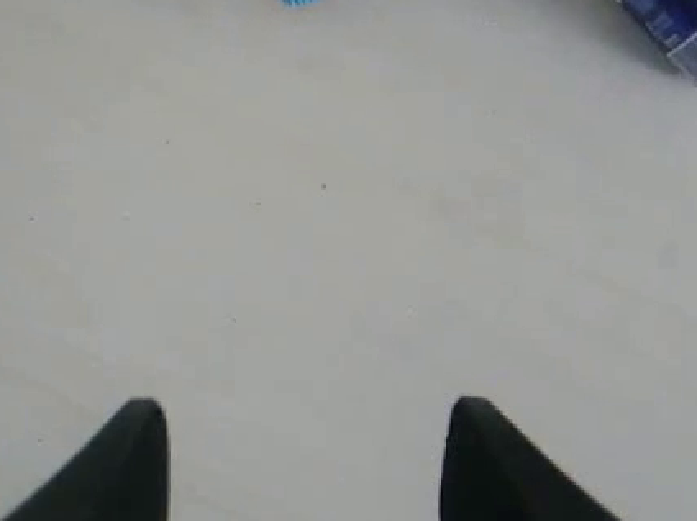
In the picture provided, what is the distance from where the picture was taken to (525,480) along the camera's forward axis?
94 millimetres

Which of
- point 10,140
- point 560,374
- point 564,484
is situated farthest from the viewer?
point 10,140

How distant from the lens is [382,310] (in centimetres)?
30.3

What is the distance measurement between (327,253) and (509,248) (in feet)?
0.219

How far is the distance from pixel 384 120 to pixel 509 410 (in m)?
0.115

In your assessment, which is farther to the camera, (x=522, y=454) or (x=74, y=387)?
(x=74, y=387)

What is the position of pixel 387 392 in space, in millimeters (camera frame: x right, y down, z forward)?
(15, 49, 304)

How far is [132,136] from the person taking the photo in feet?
1.032

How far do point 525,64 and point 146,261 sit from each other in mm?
161

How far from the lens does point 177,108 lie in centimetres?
31.1

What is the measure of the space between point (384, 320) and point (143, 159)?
0.113 metres

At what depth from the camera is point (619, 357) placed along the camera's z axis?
29.1 cm

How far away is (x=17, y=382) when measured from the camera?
12.86 inches

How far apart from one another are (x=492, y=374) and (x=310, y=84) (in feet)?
0.416

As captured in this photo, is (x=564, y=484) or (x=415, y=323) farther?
(x=415, y=323)

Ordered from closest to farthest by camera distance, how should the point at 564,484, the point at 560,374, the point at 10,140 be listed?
1. the point at 564,484
2. the point at 560,374
3. the point at 10,140

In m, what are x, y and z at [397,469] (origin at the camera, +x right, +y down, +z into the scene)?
(0.018, 0.078, 0.304)

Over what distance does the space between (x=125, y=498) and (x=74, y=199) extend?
0.246 meters

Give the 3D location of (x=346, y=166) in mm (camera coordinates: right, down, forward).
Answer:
(-1, -35, 302)

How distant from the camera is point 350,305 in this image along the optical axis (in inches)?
11.98

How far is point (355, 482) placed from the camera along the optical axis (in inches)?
12.07

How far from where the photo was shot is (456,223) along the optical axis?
297mm
